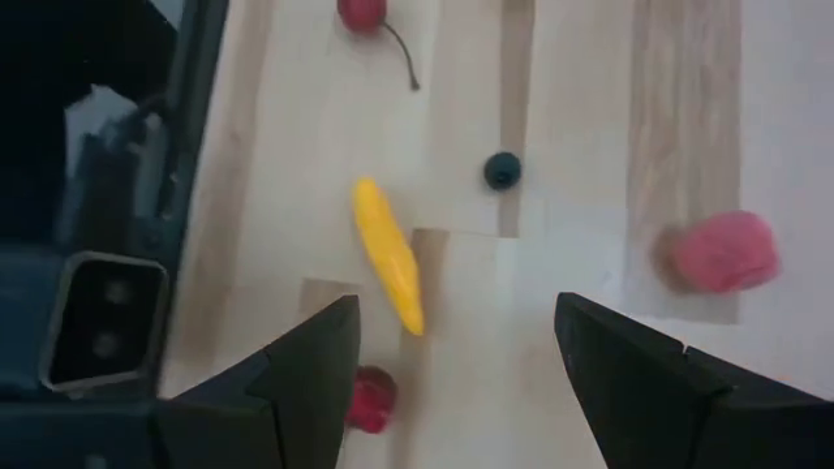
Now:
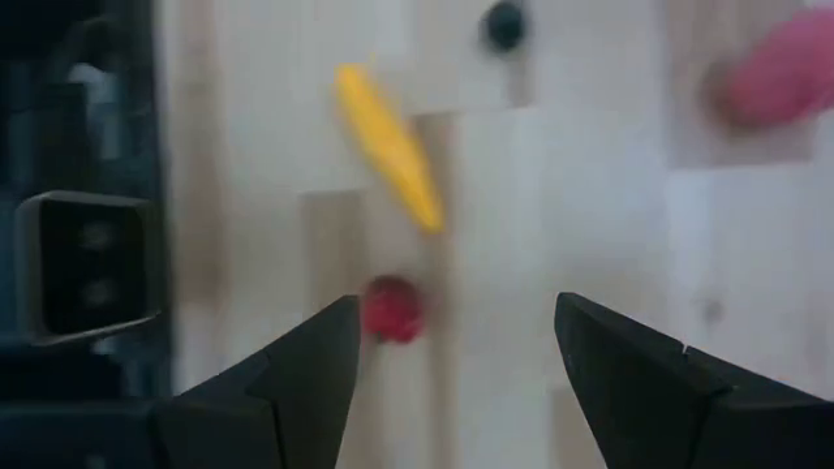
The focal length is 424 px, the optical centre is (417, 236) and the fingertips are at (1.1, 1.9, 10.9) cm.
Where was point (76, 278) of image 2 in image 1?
[92, 328]
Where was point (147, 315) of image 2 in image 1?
[142, 371]
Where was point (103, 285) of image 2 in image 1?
[111, 339]
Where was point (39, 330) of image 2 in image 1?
[48, 375]
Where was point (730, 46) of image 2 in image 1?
[678, 219]
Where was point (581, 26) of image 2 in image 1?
[566, 182]
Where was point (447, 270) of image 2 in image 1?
[422, 370]
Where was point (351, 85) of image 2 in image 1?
[365, 193]
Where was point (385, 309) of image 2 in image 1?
[362, 398]
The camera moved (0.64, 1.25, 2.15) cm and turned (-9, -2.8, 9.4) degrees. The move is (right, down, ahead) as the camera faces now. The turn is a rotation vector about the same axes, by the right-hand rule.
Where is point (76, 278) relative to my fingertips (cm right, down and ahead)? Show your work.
In image 1: (92, 328)
Lens distortion: small
With the camera's turn undone = (92, 328) rotated by (9, 2.8, -9.4) degrees = (145, 305)
Parallax in x = 145 - 76 = 69 px
Pixels from centre = 145 - 417 = -272 px
Depth = (focal length · move right - pixels from centre · move ahead) / parallax = (424 · 0.64 - (-272) · 2.15) / 69 = (271.36 - (-584.8)) / 69 = 856.16 / 69 = 12.4 cm
Right of the camera = (x - centre x) · depth / focal length = (76 - 417) · 12.4 / 424 = -10.0 cm
Down from the camera = (y - centre y) · depth / focal length = (278 - 236) · 12.4 / 424 = 1.2 cm
Offset = (right, down, depth) - fingertips = (-10.0, 1.2, 12.4) - (1.1, 1.9, 10.9) = (-11.1, -0.7, 1.5) cm
Is that point where the fingertips would close? no
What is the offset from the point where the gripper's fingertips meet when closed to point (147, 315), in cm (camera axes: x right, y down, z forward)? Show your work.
In image 1: (142, 371)
Lens distortion: small
With the camera's turn undone = (142, 371) rotated by (9, 2.8, -9.4) degrees = (200, 336)
Parallax in x = 200 - 147 = 53 px
Pixels from centre = 200 - 417 = -217 px
Depth = (focal length · move right - pixels from centre · move ahead) / parallax = (424 · 0.64 - (-217) · 2.15) / 53 = (271.36 - (-466.55)) / 53 = 737.91 / 53 = 13.9 cm
Right of the camera = (x - centre x) · depth / focal length = (147 - 417) · 13.9 / 424 = -8.9 cm
Down from the camera = (y - centre y) · depth / focal length = (315 - 236) · 13.9 / 424 = 2.6 cm
Offset = (right, down, depth) - fingertips = (-8.9, 2.6, 13.9) - (1.1, 1.9, 10.9) = (-10.0, 0.7, 3.0) cm
Is that point where the fingertips would close? no
